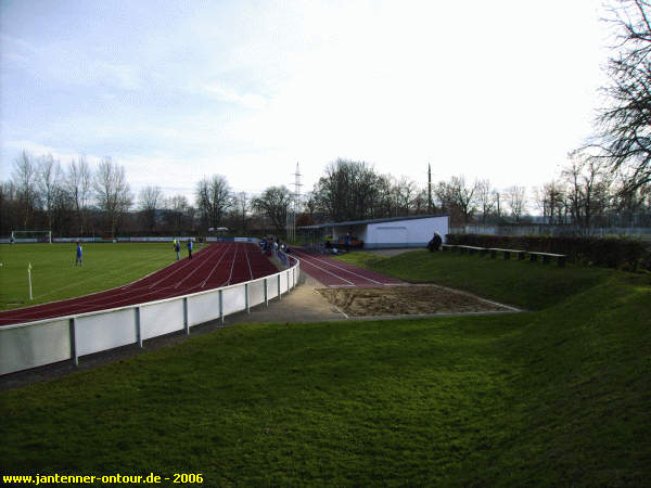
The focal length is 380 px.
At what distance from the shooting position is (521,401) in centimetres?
563

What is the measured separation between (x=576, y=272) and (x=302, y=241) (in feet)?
176

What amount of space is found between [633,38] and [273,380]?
1559cm

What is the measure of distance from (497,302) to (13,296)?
2123cm

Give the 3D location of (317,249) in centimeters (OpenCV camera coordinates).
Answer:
(-104, 76, 4800)

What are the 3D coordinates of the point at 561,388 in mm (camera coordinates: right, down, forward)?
(3476, 2133, 5547)

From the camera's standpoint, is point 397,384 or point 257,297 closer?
point 397,384

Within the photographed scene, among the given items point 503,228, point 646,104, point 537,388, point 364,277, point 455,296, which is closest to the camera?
point 537,388

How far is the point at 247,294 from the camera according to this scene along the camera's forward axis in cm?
1263

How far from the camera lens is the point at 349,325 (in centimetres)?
1062

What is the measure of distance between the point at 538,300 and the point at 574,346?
24.6 ft

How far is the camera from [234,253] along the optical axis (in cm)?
4872

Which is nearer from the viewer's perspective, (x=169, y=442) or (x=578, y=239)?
(x=169, y=442)

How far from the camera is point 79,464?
14.1 feet

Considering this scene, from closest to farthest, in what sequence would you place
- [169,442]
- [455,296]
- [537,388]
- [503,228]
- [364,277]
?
[169,442] → [537,388] → [455,296] → [364,277] → [503,228]

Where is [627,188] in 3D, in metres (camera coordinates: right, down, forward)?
(10.39, -1.92, 12.95)

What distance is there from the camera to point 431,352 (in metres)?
8.12

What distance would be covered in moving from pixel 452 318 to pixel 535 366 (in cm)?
448

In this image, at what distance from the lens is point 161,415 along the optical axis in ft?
18.0

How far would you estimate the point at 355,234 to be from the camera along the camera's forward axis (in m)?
46.4

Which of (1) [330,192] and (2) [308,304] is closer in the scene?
(2) [308,304]

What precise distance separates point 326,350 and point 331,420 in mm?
3042

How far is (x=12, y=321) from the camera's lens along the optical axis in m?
12.6
